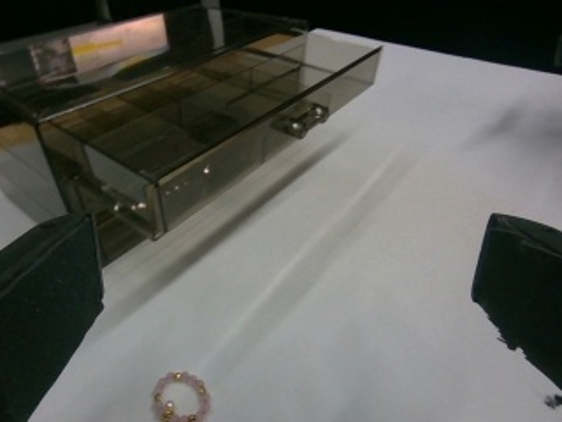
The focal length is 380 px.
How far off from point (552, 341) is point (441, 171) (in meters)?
0.29

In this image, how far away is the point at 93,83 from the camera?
28.6 centimetres

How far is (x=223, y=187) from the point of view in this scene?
19.4cm

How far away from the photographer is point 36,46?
0.844 ft

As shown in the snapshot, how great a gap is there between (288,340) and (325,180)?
0.16m

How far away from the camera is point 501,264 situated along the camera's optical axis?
82 mm

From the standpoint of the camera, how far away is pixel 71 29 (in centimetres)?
160.8

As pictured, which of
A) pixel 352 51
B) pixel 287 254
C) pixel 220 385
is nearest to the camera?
pixel 220 385

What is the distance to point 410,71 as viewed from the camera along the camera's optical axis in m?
0.53

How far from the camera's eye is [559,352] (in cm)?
7.1

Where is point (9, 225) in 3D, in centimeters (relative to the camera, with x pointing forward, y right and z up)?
(26.7, -20.2, -1.1)

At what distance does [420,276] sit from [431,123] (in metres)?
0.22

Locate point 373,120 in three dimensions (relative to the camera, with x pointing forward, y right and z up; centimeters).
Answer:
(41.7, 9.8, 9.7)

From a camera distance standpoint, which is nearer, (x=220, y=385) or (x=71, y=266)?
(x=71, y=266)

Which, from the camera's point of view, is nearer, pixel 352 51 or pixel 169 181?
pixel 169 181

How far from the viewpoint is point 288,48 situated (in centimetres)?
31.8

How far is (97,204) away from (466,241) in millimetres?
246

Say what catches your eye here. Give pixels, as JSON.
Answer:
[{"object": "ring", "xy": [180, 398]}]
